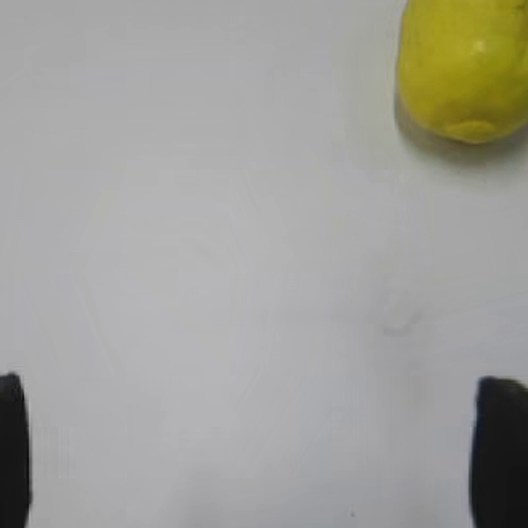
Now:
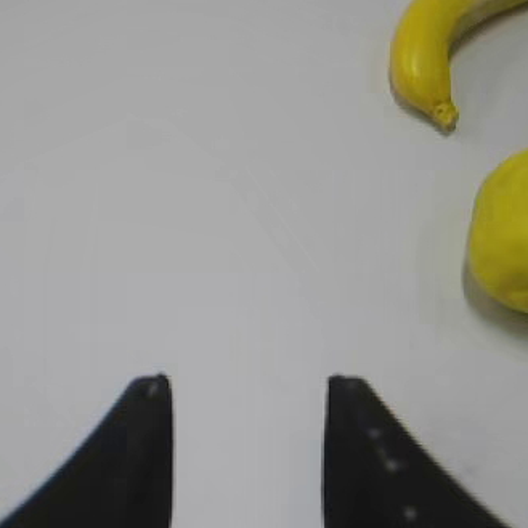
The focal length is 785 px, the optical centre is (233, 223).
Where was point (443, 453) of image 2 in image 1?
[391, 306]
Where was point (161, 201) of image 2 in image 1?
[53, 70]
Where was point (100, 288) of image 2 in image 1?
[1, 183]
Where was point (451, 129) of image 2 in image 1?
out of view
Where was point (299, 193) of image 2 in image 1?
[207, 37]
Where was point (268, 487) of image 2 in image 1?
[214, 371]
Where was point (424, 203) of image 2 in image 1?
[347, 28]
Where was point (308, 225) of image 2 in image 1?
[222, 74]
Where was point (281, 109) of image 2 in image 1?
out of view
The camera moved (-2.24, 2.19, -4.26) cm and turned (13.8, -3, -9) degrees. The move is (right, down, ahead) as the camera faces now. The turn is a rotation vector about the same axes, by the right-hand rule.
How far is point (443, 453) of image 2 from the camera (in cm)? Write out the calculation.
Same point in image 1: (391, 306)
Lens distortion: small
Without the rotation = (391, 306) rotated by (-13.8, 3, 9) degrees = (414, 537)
Shift in y = 537 - 453 = 84 px
Pixels from centre = 537 - 223 = 314 px
Depth = (focal length * move down - pixels from centre * move ahead) / shift = (785 * 2.19 - 314 * (-4.26)) / 84 = (1719.15 - (-1337.64)) / 84 = 3056.79 / 84 = 36.4 cm
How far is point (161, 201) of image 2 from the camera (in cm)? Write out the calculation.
Same point in image 1: (53, 70)
Lens distortion: small
Without the rotation = (53, 70) rotated by (-13.8, 3, 9) degrees = (110, 239)
Shift in x = 110 - 161 = -51 px
Pixels from centre = 110 - 233 = -123 px
Depth = (focal length * move right - pixels from centre * move ahead) / shift = (785 * (-2.24) - (-123) * (-4.26)) / (-51) = (-1758.4 - 523.98) / (-51) = -2282.38 / (-51) = 44.8 cm
